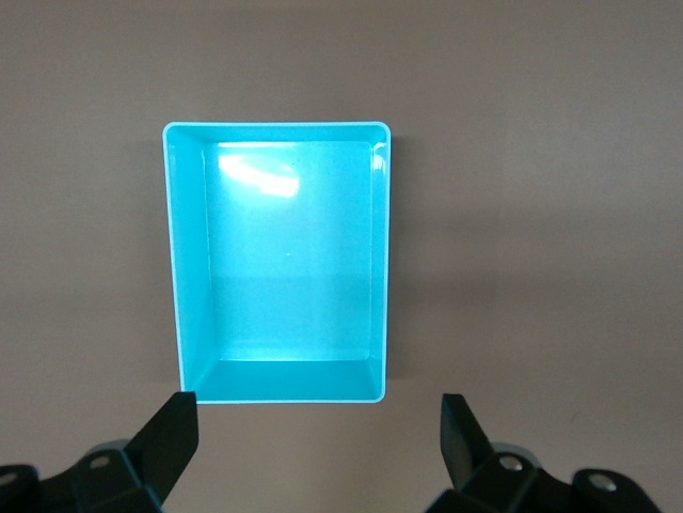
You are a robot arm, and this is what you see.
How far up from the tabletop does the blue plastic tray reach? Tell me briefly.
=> It's 0.090 metres tall.
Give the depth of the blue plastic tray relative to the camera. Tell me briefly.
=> Looks like 0.556 metres.
